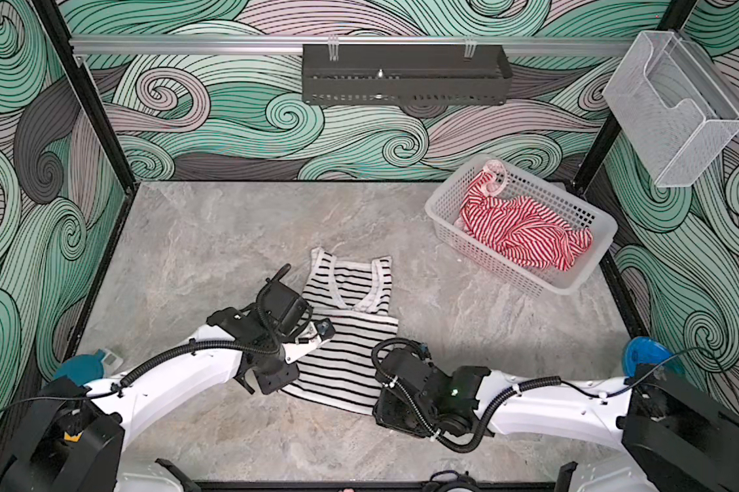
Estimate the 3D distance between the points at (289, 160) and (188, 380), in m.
0.768
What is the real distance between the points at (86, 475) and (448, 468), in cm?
59.9
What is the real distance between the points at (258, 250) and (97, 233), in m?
0.390
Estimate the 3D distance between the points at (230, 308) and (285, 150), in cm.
62.9
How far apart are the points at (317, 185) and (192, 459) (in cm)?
68.8
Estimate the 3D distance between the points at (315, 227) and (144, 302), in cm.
41.0
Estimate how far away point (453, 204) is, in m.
1.136
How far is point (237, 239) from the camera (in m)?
1.123
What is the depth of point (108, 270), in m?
1.066
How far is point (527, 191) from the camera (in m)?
1.124
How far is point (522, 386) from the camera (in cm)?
54.8
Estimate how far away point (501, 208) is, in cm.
111.4
